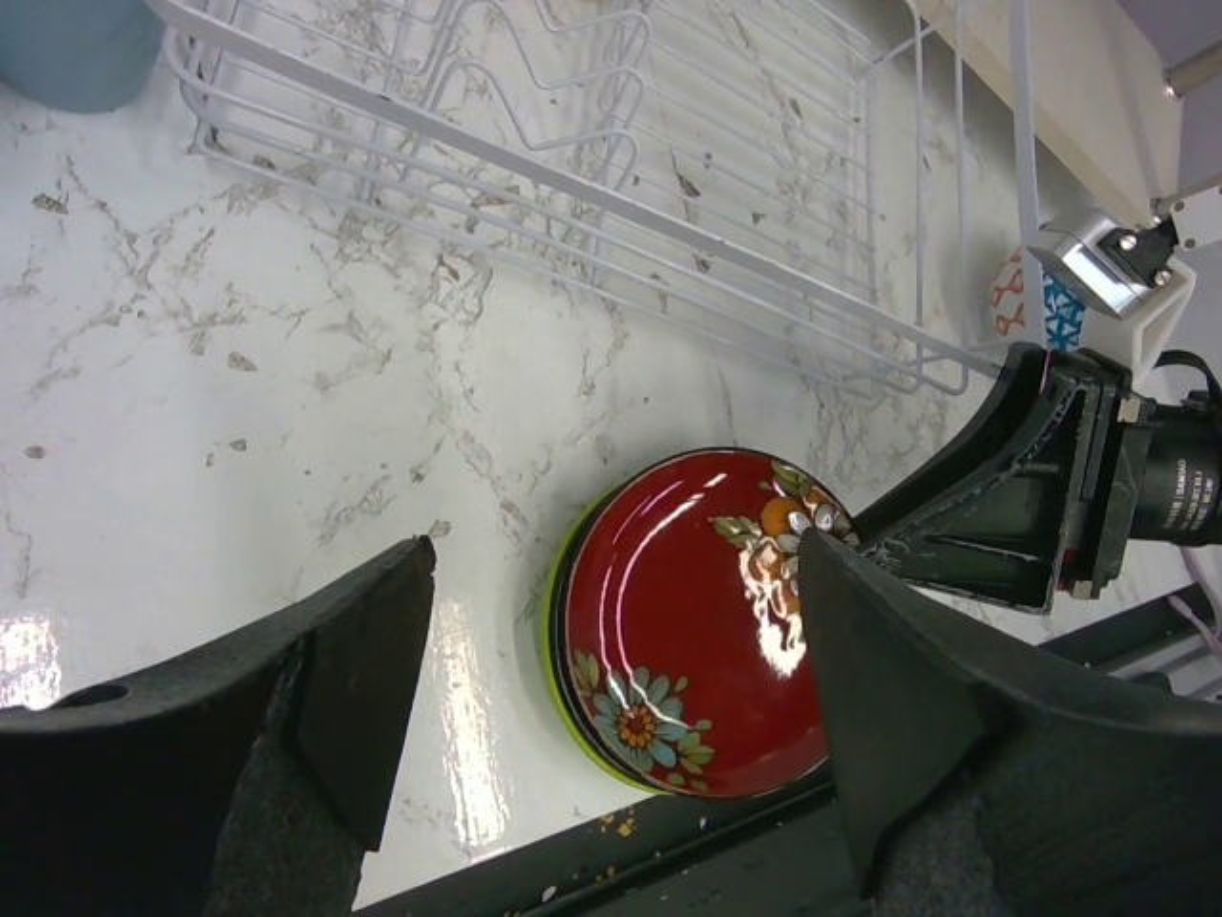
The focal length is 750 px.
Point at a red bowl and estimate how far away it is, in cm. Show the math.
Position in the image: (690, 677)
Edge pixels: (678, 792), (715, 448)
Size in the image = √((715 − 678)² + (792 − 448)²) = 346 px
Real size ≈ 15.4 cm
Depth = focal length × real size ÷ size in the image = 750 × 15.4 ÷ 346 = 33.4 cm
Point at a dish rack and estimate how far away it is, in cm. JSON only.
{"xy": [669, 157], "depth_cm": 43.0}
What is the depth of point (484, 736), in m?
0.318
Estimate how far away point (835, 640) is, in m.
0.123
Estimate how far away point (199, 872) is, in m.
0.070
